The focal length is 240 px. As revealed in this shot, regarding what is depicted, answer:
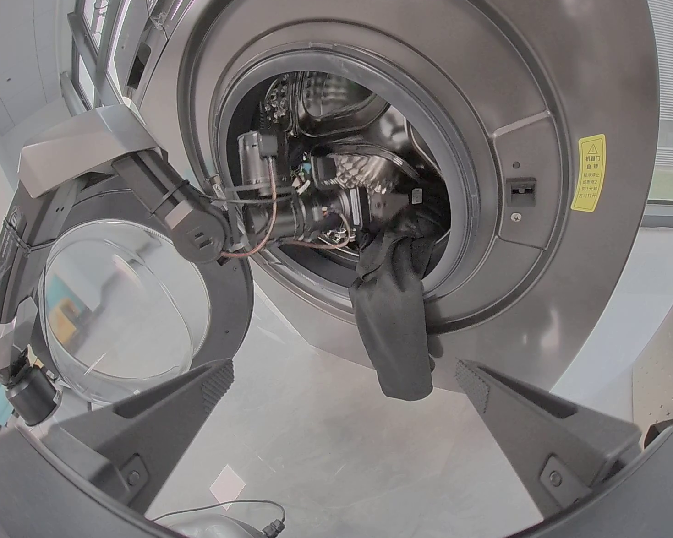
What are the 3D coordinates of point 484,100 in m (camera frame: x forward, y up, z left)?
(0.111, 0.103, -0.093)

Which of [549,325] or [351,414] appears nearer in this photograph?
[549,325]

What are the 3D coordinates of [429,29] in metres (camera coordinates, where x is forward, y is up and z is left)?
(0.092, 0.139, -0.056)

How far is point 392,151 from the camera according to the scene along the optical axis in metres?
0.44

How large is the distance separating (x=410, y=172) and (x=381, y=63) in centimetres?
35.0

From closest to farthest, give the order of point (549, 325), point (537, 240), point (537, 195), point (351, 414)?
point (537, 195), point (537, 240), point (549, 325), point (351, 414)

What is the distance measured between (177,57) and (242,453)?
81.2cm

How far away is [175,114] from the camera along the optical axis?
9.71 inches

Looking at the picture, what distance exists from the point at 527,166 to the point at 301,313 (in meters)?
0.49

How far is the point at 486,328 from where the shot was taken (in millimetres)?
258

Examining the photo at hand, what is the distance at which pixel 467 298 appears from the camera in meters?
0.24

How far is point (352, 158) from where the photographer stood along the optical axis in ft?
1.66

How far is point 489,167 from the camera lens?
0.14 meters

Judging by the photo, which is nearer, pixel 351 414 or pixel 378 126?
pixel 378 126

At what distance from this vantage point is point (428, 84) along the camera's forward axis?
121 millimetres

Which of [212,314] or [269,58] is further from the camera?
[212,314]

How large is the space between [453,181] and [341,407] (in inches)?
22.10

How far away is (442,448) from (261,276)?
50.6 centimetres

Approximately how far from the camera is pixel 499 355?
11.17 inches

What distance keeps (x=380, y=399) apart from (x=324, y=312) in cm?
26.9

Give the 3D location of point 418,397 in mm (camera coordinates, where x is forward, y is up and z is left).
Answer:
(350, -209, -129)

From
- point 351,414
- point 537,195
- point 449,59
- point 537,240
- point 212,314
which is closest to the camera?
point 449,59

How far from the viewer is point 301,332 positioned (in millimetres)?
649
